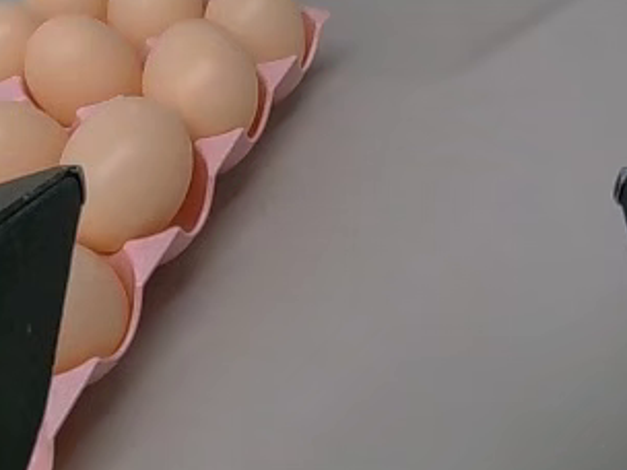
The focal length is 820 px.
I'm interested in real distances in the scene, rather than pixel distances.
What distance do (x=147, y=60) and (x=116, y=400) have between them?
0.113m

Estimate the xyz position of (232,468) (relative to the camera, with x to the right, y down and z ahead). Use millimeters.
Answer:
(-21, 60, 214)

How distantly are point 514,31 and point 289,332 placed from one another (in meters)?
0.167

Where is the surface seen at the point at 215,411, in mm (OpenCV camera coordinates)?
(-27, 48, 226)

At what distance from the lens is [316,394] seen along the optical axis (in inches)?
8.94

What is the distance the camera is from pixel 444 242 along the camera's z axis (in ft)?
0.849

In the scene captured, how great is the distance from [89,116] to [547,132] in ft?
0.514

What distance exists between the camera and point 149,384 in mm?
234

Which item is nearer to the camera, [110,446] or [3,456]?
[3,456]

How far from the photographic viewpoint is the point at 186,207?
24.6cm

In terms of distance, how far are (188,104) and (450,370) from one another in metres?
0.113

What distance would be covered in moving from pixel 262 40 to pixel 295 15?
20 millimetres

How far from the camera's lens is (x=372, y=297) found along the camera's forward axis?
9.73 inches

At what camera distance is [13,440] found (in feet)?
0.261

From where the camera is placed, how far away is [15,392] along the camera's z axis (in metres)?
0.080

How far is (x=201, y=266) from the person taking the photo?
0.860 feet

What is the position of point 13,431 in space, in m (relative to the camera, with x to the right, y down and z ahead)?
(-0.029, 0.019, 0.080)

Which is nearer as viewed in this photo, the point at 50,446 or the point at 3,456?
the point at 3,456

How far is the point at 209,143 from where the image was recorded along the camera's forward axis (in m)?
0.255

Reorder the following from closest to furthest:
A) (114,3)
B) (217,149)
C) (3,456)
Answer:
(3,456) < (217,149) < (114,3)

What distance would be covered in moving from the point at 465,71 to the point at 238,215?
0.356 ft

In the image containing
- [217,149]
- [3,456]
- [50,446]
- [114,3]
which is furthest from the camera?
[114,3]

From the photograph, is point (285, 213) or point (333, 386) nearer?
point (333, 386)
